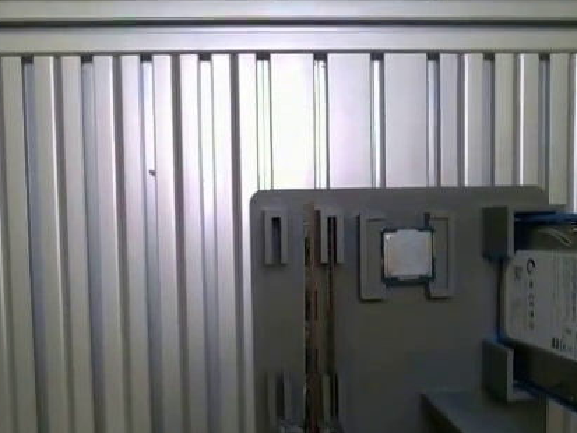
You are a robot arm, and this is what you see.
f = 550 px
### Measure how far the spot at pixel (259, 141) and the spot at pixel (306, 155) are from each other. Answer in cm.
3.4cm

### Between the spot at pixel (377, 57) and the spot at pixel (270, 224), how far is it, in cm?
14.0cm

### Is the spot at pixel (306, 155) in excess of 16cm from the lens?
Yes

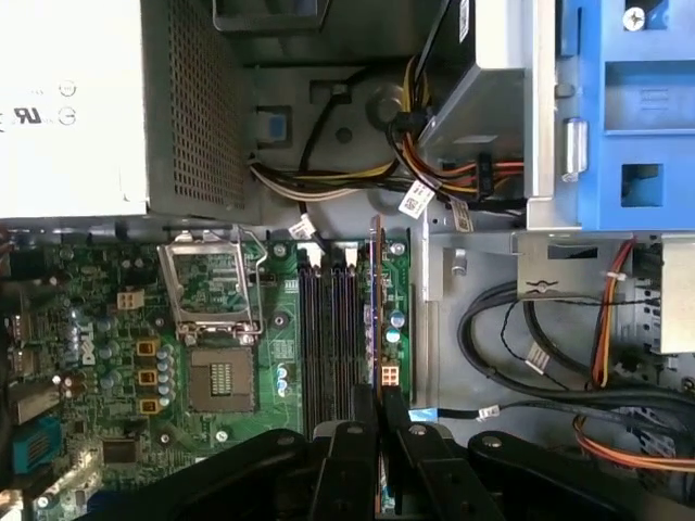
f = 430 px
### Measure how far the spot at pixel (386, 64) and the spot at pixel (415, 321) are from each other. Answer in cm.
16.2cm

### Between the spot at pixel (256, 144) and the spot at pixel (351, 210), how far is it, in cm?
7.1cm

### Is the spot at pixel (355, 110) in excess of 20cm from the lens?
Yes

